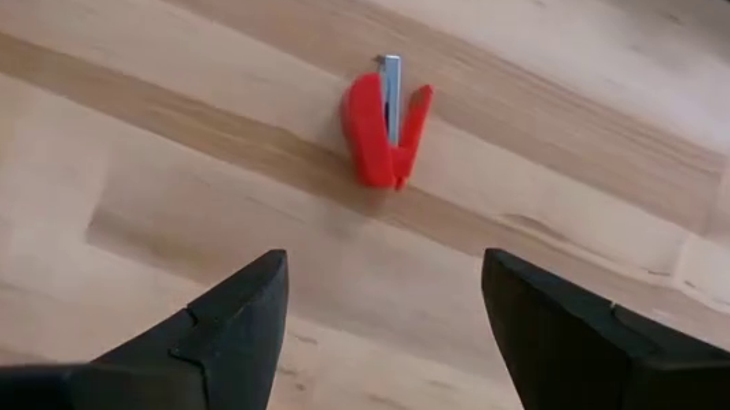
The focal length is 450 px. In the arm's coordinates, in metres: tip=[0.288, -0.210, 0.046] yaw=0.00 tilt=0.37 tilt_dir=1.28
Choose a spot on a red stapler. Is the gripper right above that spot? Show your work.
Red stapler: at (383, 144)
Going straight down, the gripper lands at: (359, 239)
Gap right in the image ≈ 0.006 m
Gap up in the image ≈ 0.035 m
Image right, in the arm's axes = (cos(yaw), sin(yaw)) = (cos(0.00), sin(0.00)) = (1.000, 0.000)
Image up, in the arm's axes = (-sin(yaw), cos(yaw)) = (0.000, 1.000)
Move = gap right × image right + gap up × image up = 0.006 × (1.000, 0.000) + 0.035 × (0.000, 1.000) = (0.006, 0.035) m
New position = tip + move = (0.288, -0.210) + (0.006, 0.035) = (0.294, -0.175) m
Length of the move = √(0.006² + 0.035²) = 0.036 m
Lined up (within 0.02 m)? 0.036 ≥ 0.02, so no
